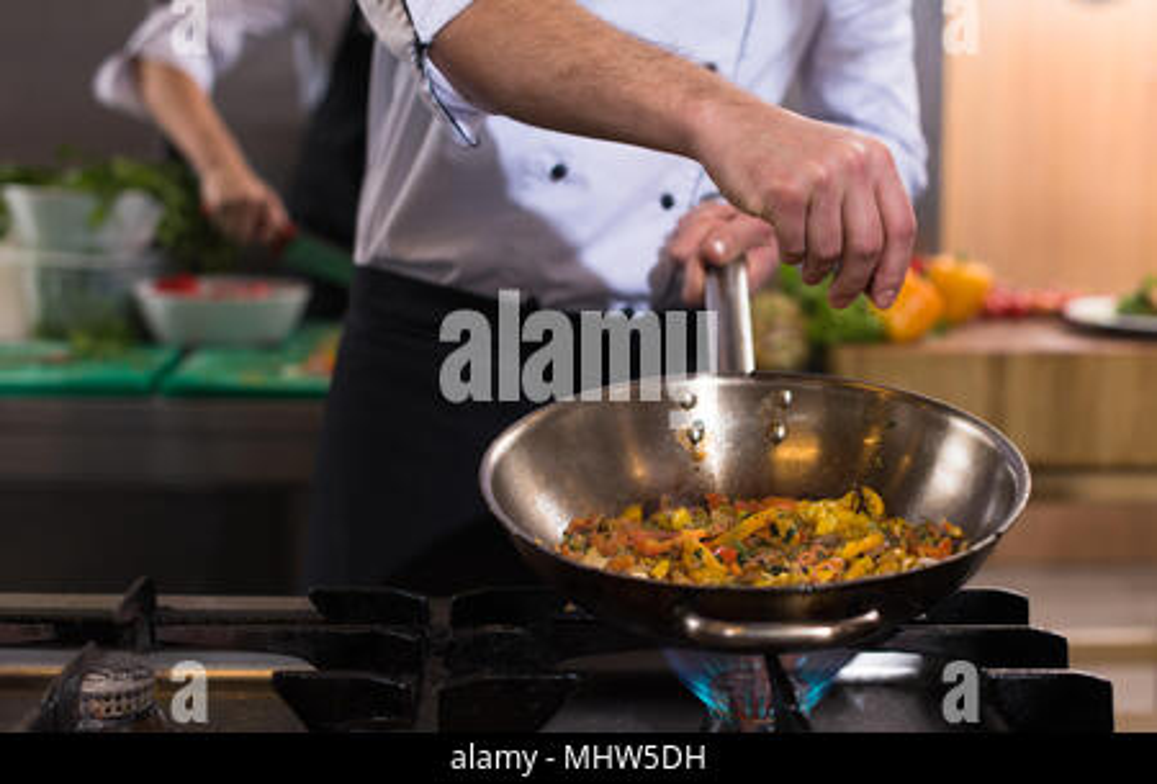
1. Test: the whole yellow bell pepper at (x=960, y=286) width greater than 0.06m? Return JSON.
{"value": true}
2. Along the viewing direction, how far away is the stainless steel wok? Use m. Roughly is fine. Return JSON.
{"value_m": 1.3}
3. Who's closer to the camera, the sauteed vegetables or the whole orange bell pepper at (x=914, y=309)? Return JSON.
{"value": "sauteed vegetables"}
4. How far is the whole yellow bell pepper at (x=960, y=286) from where the picture was taken? Use m. Roughly is fine. Return JSON.
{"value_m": 2.4}
